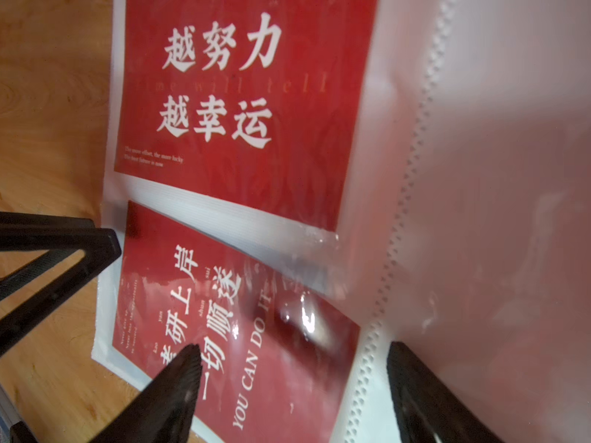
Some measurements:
Query: i need the depth for the spot at (540, 423)
Result: 8.8 cm.
Query: Report the depth value at the spot at (476, 272).
Result: 9.3 cm.
Query: How far from the camera would you say the spot at (590, 188) is?
Result: 7.6 cm.
Query: What's the camera depth reading for the spot at (475, 402)?
Result: 9.6 cm.
Query: Checking: how far is the spot at (304, 306) from my camera right now?
Result: 12.1 cm.
Query: what is distance of the spot at (370, 360) to the camera
Result: 10.8 cm.
Query: What's the depth of the spot at (492, 399) in this frame?
Result: 9.4 cm.
